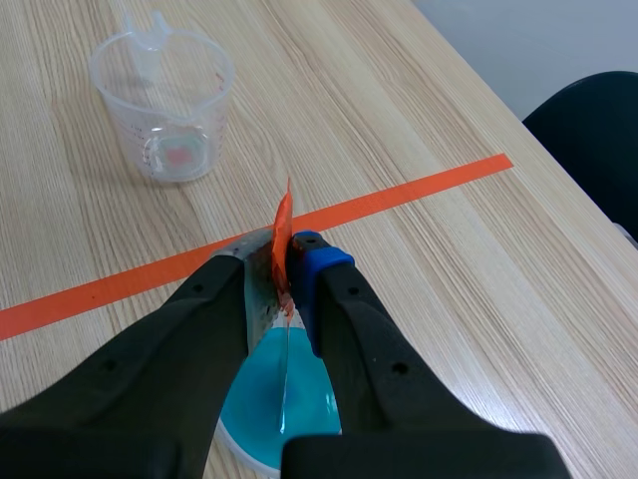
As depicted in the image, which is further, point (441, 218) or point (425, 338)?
point (441, 218)

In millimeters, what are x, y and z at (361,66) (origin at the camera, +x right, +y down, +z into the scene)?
(42, -201, 456)

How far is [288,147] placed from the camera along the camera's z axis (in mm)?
371

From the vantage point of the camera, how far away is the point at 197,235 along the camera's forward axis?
12.05 inches

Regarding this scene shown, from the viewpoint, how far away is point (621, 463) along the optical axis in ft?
0.94

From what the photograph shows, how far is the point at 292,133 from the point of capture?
0.38 meters

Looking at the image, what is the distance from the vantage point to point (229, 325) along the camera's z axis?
0.310ft

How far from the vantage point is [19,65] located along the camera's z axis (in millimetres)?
351

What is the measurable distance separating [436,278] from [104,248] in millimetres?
263

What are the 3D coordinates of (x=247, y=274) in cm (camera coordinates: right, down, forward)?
(-2.1, 1.0, 10.4)

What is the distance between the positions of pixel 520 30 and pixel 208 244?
852mm

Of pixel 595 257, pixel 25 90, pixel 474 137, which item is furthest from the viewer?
pixel 474 137

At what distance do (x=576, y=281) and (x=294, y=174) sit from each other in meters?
0.28

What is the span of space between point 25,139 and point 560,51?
3.202 ft

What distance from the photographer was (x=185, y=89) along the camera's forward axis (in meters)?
0.35

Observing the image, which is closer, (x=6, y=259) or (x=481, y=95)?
(x=6, y=259)

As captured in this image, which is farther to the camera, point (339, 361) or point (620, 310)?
point (620, 310)

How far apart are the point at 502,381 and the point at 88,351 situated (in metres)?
0.30

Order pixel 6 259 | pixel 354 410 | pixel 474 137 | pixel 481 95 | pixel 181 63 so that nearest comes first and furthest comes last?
pixel 354 410, pixel 6 259, pixel 181 63, pixel 474 137, pixel 481 95

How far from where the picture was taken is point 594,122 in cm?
47.2

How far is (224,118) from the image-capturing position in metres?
0.29

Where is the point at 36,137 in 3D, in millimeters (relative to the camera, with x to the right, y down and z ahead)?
(-239, -83, 318)

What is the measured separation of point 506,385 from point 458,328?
0.06m
